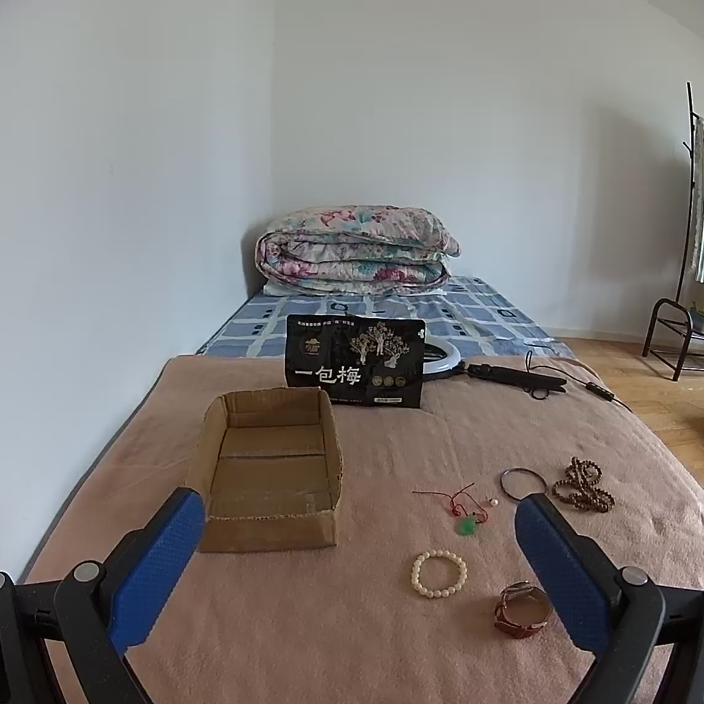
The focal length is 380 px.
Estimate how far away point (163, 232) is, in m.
0.685
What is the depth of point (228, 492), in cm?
45.2
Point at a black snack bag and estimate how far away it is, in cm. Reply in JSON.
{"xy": [366, 360], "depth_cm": 63.5}
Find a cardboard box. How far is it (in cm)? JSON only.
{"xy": [267, 468], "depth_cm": 49.5}
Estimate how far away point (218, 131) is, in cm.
87.1
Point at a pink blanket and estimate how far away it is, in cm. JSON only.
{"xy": [267, 652], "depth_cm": 27.1}
